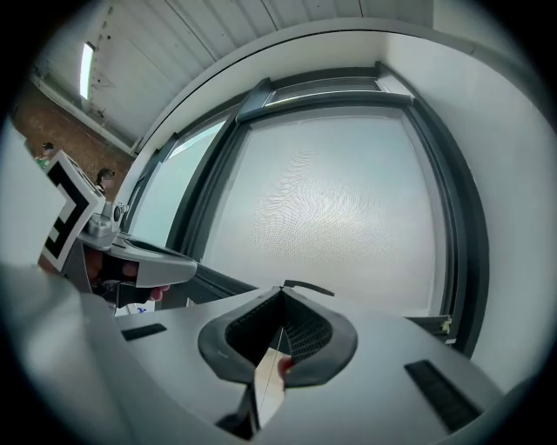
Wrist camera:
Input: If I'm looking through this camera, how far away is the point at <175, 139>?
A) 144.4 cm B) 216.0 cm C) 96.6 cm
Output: A)
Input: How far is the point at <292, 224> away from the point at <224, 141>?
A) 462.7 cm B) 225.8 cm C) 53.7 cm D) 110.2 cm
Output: C)
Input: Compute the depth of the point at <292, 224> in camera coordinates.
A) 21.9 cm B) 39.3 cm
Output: B)
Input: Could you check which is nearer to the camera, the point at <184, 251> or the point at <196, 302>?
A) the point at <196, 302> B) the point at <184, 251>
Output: A)
